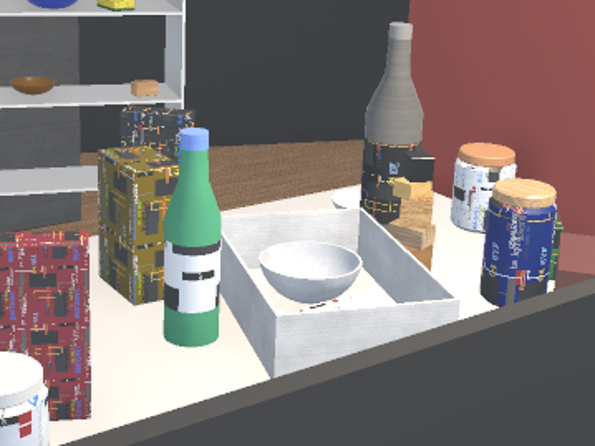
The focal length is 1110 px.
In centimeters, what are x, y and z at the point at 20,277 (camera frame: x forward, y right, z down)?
(98.6, -24.4, 4.8)

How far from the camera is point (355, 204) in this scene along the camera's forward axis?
5.407ft

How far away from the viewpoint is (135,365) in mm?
1150

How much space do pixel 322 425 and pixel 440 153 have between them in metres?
1.093

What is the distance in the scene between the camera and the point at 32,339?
100.7 cm

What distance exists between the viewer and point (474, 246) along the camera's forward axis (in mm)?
1526

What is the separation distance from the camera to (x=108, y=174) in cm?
129.5

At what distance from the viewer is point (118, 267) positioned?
1310 mm

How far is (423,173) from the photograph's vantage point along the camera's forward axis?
4.484 feet

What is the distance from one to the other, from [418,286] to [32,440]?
0.520 m

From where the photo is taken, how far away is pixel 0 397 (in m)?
0.849

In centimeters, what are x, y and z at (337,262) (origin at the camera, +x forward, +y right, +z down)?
(136.4, 4.9, 4.9)

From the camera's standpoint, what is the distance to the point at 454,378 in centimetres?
75.9

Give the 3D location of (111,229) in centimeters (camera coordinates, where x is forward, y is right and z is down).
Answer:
(131.0, -21.8, 0.8)
